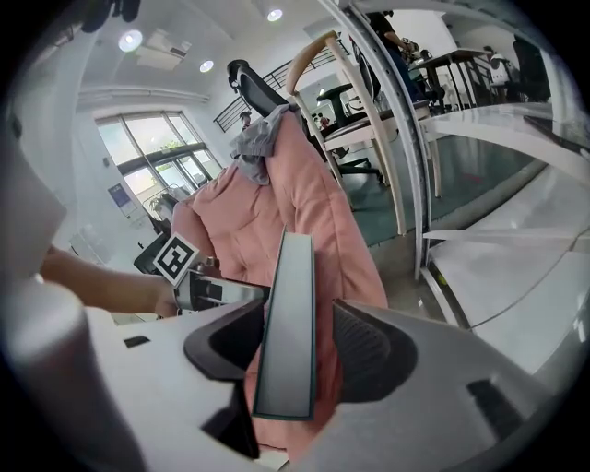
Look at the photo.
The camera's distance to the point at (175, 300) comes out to six inches.
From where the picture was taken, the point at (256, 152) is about twelve inches away.
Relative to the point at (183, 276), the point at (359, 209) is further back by twenty-five inches.
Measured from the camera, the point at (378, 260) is twenty-one inches away.
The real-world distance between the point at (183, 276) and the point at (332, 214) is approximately nine inches.
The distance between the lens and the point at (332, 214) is eight inches.
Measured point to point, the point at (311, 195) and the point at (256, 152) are eight inches apart.
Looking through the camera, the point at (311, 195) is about nine inches away.
